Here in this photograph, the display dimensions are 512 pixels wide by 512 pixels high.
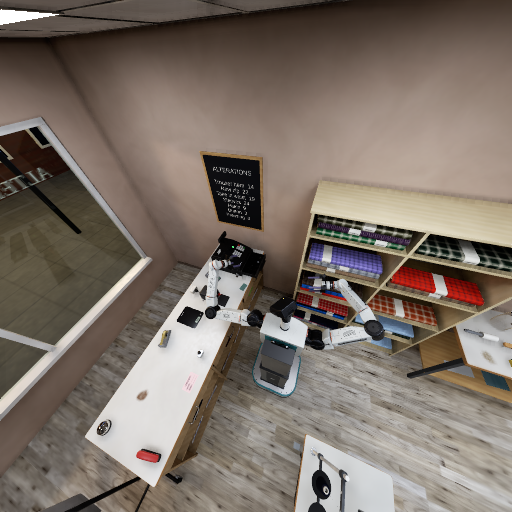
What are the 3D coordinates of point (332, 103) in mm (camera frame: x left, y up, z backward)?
(-464, 924, -1104)

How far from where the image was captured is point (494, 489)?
159.6 centimetres

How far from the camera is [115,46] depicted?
129.0cm

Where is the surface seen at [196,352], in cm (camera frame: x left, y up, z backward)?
(51.8, -84.0, -158.6)

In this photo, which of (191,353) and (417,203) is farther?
(191,353)

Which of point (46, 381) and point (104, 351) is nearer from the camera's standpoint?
point (46, 381)

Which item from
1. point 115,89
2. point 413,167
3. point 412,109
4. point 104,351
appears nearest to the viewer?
point 412,109

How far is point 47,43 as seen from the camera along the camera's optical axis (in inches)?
55.75

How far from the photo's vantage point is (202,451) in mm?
1829

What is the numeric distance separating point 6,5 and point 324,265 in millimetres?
1911

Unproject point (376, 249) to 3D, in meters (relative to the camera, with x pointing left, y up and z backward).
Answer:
(-0.823, 0.044, -1.243)

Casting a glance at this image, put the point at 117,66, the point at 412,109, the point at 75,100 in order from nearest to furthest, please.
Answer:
the point at 412,109
the point at 117,66
the point at 75,100

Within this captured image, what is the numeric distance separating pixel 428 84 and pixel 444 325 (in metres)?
1.789

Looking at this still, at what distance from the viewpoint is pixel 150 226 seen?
106.43 inches

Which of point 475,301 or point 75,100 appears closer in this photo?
point 475,301

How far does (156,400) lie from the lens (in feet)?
4.525

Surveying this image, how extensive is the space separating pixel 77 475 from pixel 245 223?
9.796ft

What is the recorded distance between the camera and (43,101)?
146.6 cm

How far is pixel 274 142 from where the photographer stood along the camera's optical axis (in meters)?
1.374

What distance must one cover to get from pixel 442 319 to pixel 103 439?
2.822 m

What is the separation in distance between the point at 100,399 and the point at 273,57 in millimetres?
3603

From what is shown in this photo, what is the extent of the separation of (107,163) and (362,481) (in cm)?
345.5

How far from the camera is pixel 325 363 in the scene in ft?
7.481
